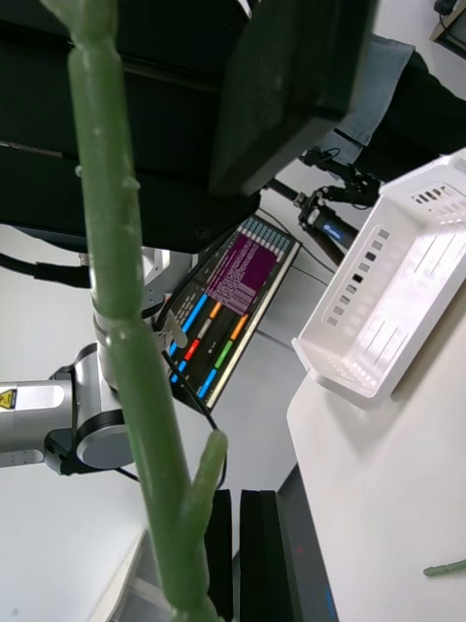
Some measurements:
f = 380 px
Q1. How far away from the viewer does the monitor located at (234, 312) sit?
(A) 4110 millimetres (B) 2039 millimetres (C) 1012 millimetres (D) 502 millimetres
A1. (B) 2039 millimetres

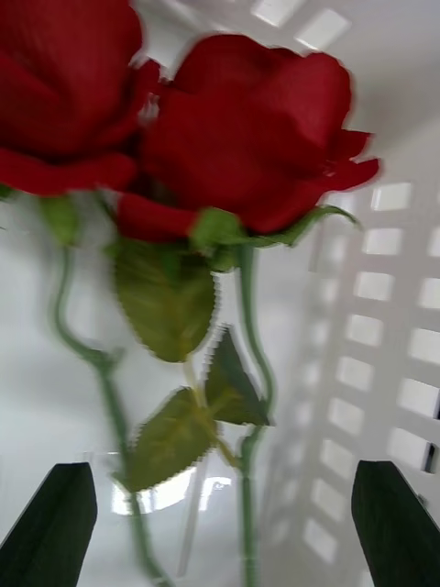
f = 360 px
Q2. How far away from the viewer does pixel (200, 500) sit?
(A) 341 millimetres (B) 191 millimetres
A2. (B) 191 millimetres

